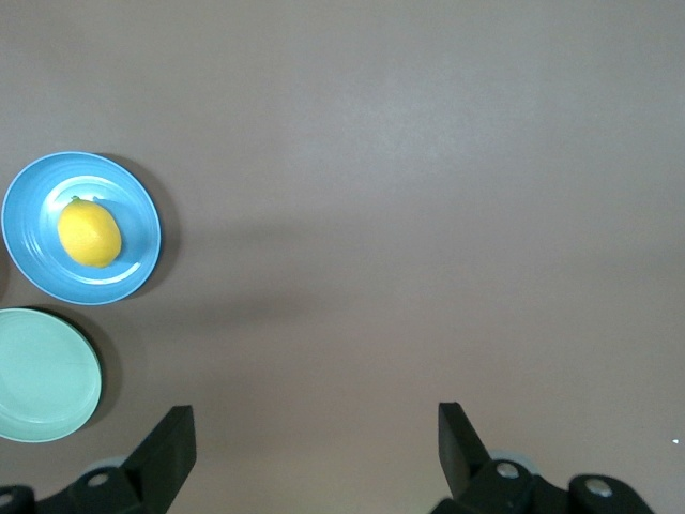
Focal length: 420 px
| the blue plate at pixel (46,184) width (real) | 19.5 centimetres. |
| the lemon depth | 48.2 centimetres. |
